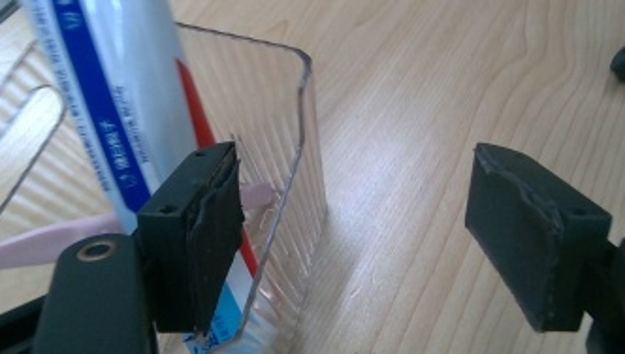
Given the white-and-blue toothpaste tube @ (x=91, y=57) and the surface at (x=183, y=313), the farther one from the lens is the white-and-blue toothpaste tube @ (x=91, y=57).
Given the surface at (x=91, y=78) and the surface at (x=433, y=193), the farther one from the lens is the surface at (x=433, y=193).
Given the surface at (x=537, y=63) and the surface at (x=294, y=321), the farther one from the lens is the surface at (x=537, y=63).
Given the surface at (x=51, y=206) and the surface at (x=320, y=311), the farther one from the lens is the surface at (x=51, y=206).
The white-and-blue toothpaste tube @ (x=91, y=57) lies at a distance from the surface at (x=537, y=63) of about 0.242 metres.
